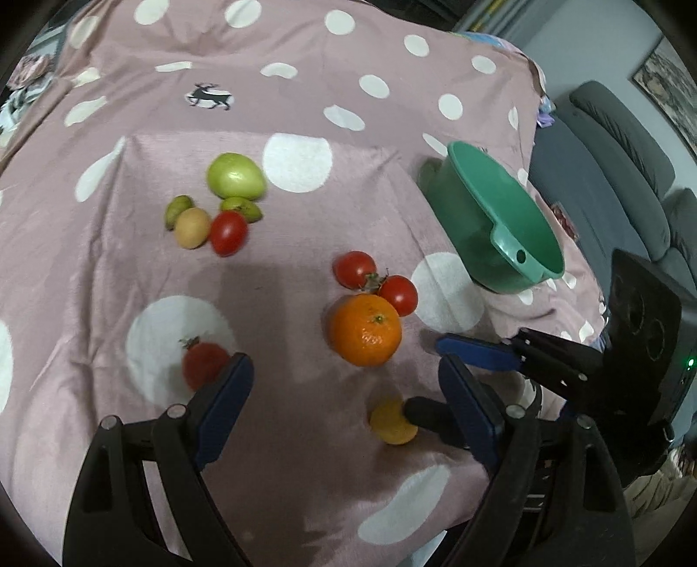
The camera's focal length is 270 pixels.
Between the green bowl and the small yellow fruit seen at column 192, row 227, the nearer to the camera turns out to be the small yellow fruit.
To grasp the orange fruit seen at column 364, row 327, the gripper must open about 42 mm.
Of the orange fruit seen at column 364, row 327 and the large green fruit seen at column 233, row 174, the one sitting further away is the large green fruit.
